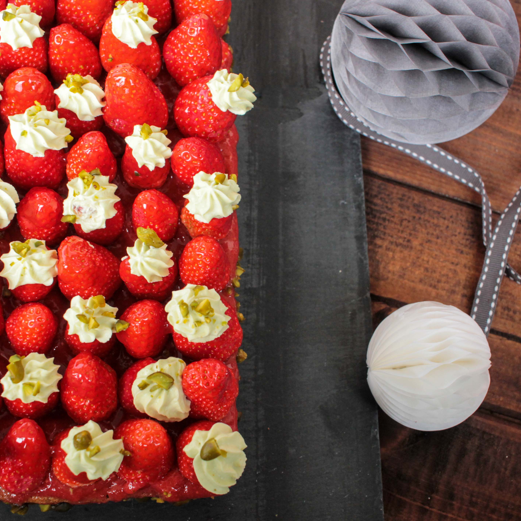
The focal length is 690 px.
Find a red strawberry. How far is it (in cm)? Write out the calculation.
Pixel: (22, 458)
Opposite edges: (14, 493), (31, 419)
Size in pixels = √((31 - 14)² + (493 - 419)²) = 76 px
True size ≈ 3.8 cm
Depth = focal length × true size / size in pixels = 690 × 3.8 / 76 = 34.5 cm
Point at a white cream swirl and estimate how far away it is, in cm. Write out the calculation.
Pixel: (219, 464)
Opposite edges: (216, 423), (219, 494)
Size in pixels = √((219 - 216)² + (494 - 423)²) = 71 px
True size ≈ 3.7 cm
Depth = focal length × true size / size in pixels = 690 × 3.7 / 71 = 36.0 cm
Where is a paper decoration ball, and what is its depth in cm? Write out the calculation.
Pixel: (428, 365)
Opposite edges: (415, 303), (440, 428)
Size in pixels = √((440 - 415)² + (428 - 303)²) = 127 px
True size ≈ 8.1 cm
Depth = focal length × true size / size in pixels = 690 × 8.1 / 127 = 44.0 cm
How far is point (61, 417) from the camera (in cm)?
37.4
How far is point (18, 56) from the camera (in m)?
0.400
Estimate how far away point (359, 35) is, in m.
0.441
